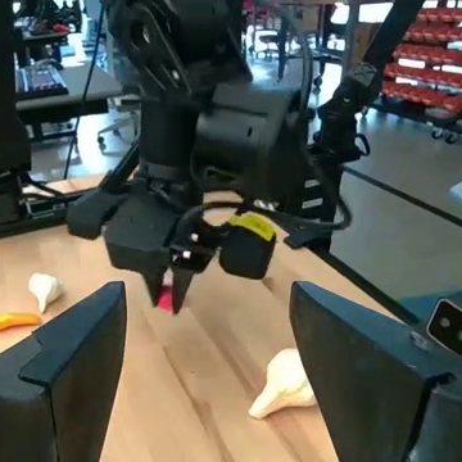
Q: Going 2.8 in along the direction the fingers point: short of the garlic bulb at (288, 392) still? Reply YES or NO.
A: YES.
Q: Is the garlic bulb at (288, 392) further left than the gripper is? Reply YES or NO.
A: NO.
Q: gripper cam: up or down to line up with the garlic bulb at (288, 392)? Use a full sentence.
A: For pointing at the garlic bulb at (288, 392), the required shift in the wrist image is down.
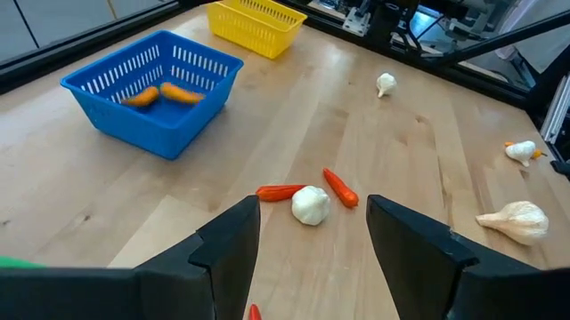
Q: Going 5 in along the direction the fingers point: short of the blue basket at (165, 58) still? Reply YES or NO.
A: YES.
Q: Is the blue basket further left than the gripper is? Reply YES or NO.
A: YES.
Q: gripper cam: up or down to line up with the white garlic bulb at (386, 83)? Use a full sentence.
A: For pointing at the white garlic bulb at (386, 83), the required shift in the wrist image is up.
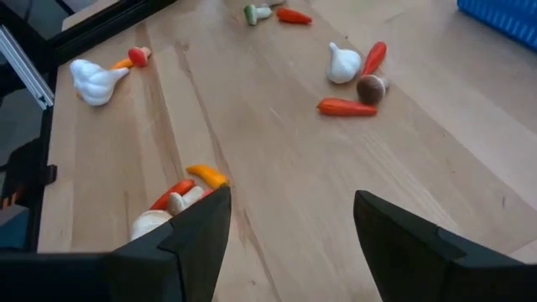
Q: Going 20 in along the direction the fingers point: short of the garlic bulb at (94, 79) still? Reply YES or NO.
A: NO.
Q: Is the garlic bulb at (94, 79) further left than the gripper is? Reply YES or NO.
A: YES.
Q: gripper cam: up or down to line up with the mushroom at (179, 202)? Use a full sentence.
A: For pointing at the mushroom at (179, 202), the required shift in the wrist image is down.
